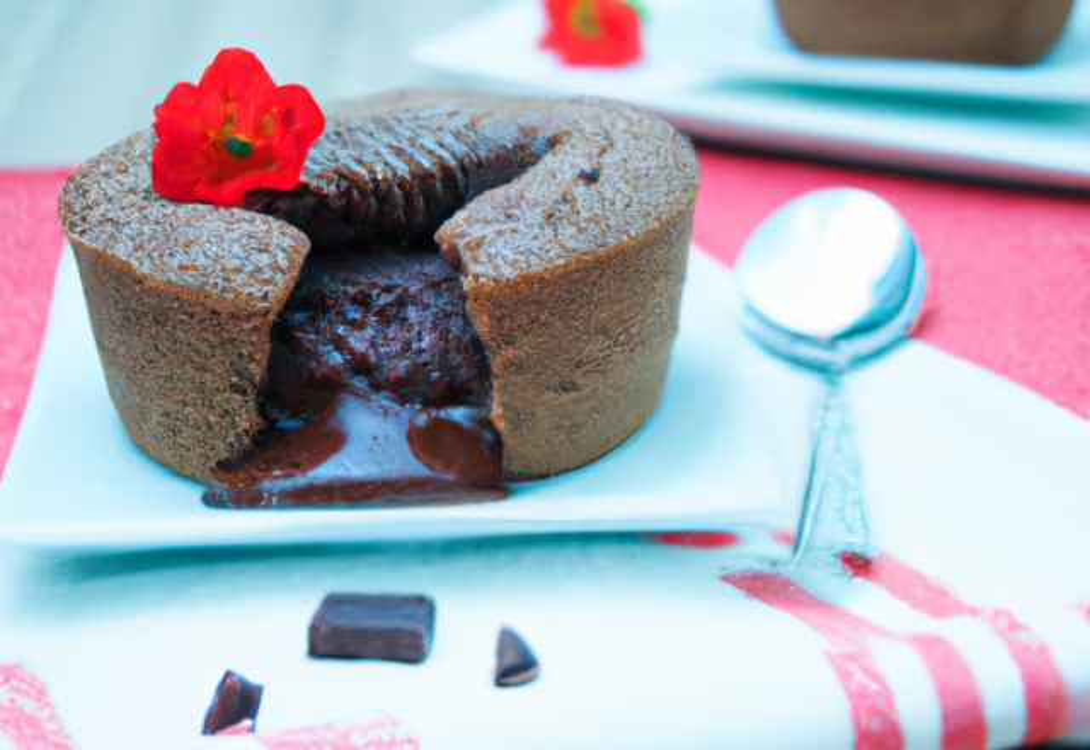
Question: Among the small chocolate piece near (372, 628) and the chocolate lava cake near (397, 302), which one is larger lengthwise?
Answer: The chocolate lava cake.

Question: Which is nearer to the camera, would you say: the silver spoon near (830, 328) or the chocolate lava cake near (397, 302)?
Answer: The chocolate lava cake.

Question: Give me the depth of the small chocolate piece near (372, 628). Report lengths in centimetres.
Answer: 14.4 centimetres.

